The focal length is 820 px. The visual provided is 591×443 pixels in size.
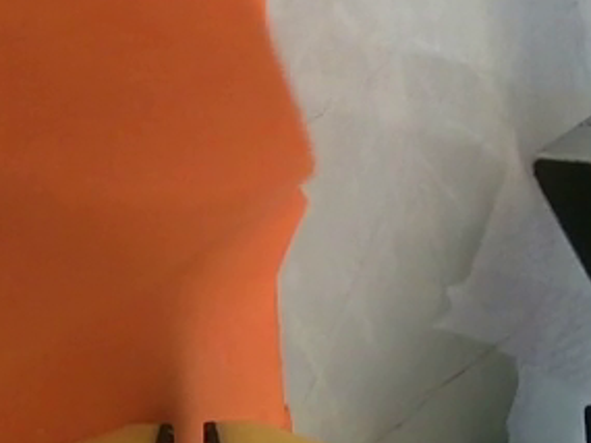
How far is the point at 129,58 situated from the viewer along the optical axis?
7.5 cm

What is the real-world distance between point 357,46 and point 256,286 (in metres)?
0.04

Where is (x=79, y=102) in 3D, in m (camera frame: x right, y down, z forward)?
(-0.020, -0.011, 0.072)

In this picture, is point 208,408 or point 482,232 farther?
point 482,232

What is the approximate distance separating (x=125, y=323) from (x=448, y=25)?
2.70 inches

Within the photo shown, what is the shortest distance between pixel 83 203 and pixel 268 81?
26mm

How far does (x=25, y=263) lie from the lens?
73mm

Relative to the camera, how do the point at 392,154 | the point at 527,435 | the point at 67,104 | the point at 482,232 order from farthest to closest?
the point at 527,435 > the point at 482,232 > the point at 392,154 > the point at 67,104

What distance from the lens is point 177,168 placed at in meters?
0.08

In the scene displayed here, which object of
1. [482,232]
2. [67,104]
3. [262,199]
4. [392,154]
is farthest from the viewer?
[482,232]

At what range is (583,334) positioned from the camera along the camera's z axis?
0.19 metres

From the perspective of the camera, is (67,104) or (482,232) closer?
(67,104)

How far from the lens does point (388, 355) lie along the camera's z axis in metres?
0.13

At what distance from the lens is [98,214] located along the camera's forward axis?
0.252 ft

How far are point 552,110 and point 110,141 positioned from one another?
0.10 m

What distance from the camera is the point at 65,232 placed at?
2.94 inches

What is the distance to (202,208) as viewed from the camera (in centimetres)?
8.6

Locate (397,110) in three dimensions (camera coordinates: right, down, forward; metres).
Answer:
(0.014, -0.016, 0.117)

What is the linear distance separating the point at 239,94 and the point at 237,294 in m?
0.02

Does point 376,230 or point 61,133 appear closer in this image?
point 61,133

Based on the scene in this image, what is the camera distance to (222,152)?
8.6 centimetres

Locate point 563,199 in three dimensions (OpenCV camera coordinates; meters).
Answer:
(0.044, -0.004, 0.142)
